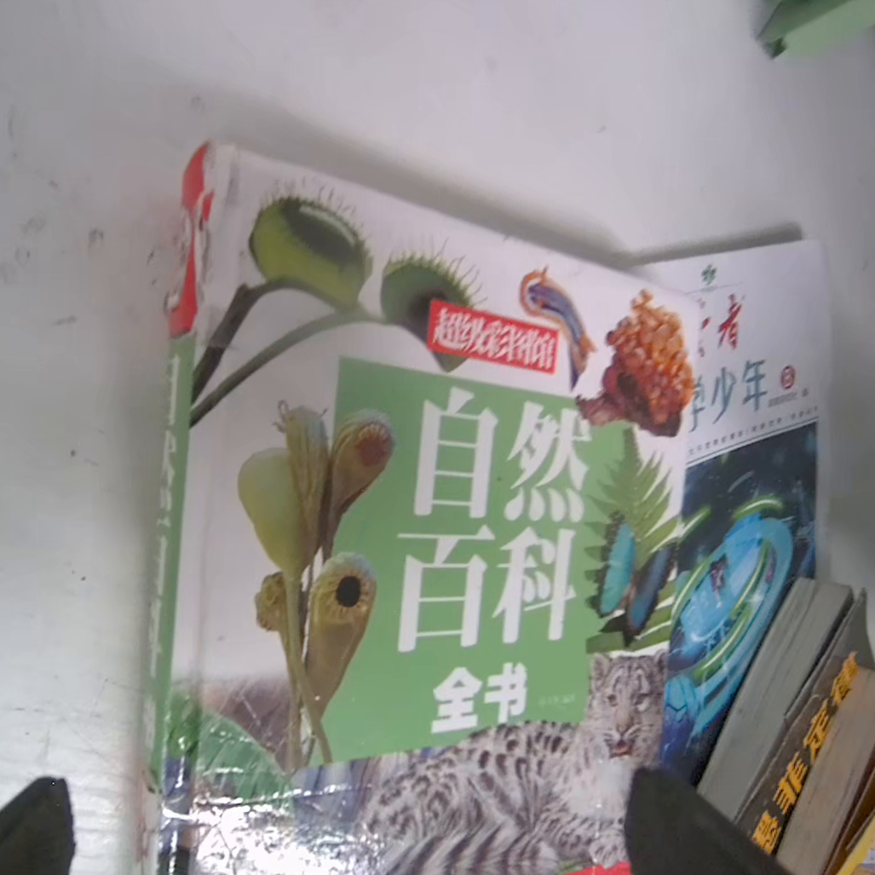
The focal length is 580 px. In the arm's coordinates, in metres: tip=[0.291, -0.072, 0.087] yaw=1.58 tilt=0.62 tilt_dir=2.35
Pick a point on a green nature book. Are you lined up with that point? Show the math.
Green nature book: pixel (435, 388)
Going straight down, the gripper lands at: (248, 692)
Error right in the image: about 0.053 m
Error up in the image: about 0.072 m
Image right, in the arm's axes = (cos(yaw), sin(yaw)) = (cos(1.58), sin(1.58)) = (-0.009, 1.000)
Image up, in the arm's axes = (-sin(yaw), cos(yaw)) = (-1.000, -0.009)
Move = error right * image right + error up * image up = 0.053 * (-0.009, 1.000) + 0.072 * (-1.000, -0.009) = (-0.072, 0.052) m
New position = tip + move = (0.291, -0.072) + (-0.072, 0.052) = (0.219, -0.020) m
Distance to move = sqrt((-0.072)^2 + 0.052^2) = 0.089 m
Lined up (within 0.02 m)? 0.089 >= 0.02, so no
